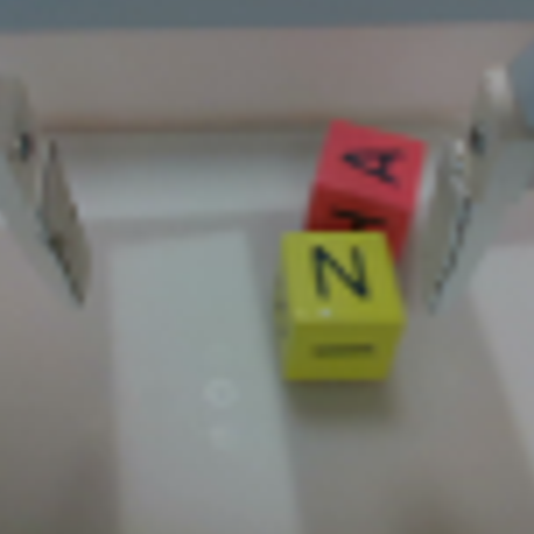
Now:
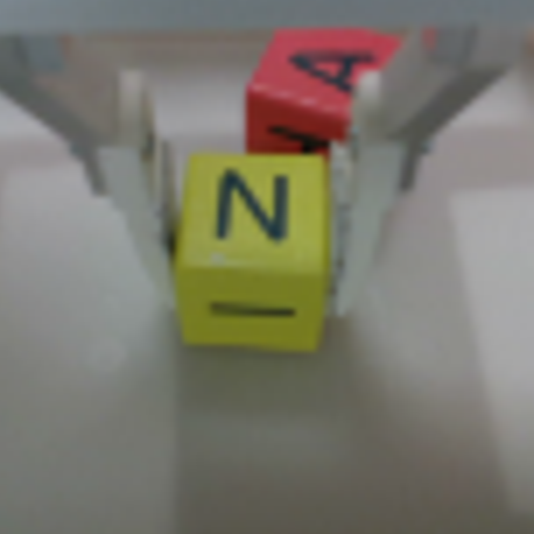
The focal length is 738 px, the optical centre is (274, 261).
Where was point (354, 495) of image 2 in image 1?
[422, 489]
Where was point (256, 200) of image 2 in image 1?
[341, 267]
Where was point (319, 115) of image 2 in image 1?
[370, 200]
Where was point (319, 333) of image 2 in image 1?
[378, 367]
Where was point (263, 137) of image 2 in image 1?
[321, 216]
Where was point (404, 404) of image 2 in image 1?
[448, 417]
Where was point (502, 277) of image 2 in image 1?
[506, 316]
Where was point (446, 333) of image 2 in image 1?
[471, 361]
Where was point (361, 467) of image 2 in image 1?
[424, 467]
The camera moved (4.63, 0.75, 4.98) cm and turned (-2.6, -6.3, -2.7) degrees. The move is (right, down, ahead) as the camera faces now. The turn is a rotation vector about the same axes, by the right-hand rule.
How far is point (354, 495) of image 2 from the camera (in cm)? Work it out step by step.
Match in image 1: (422, 489)
Lens distortion: small
Corrected for the turn = (422, 489) rotated by (2.6, 6.3, 2.7) degrees = (496, 467)
Parallax in x = 496 - 354 = 142 px
Pixels from centre = 496 - 274 = 222 px
Depth = (focal length * move right - pixels from centre * move ahead) / parallax = (738 * 4.63 - 222 * 4.98) / 142 = (3416.94 - 1105.56) / 142 = 2311.38 / 142 = 16.3 cm
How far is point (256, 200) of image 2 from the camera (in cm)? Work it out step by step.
Match in image 1: (341, 267)
Lens distortion: small
Corrected for the turn = (341, 267) rotated by (2.6, 6.3, 2.7) degrees = (424, 238)
Parallax in x = 424 - 256 = 168 px
Pixels from centre = 424 - 274 = 150 px
Depth = (focal length * move right - pixels from centre * move ahead) / parallax = (738 * 4.63 - 150 * 4.98) / 168 = (3416.94 - 747) / 168 = 2669.94 / 168 = 15.9 cm
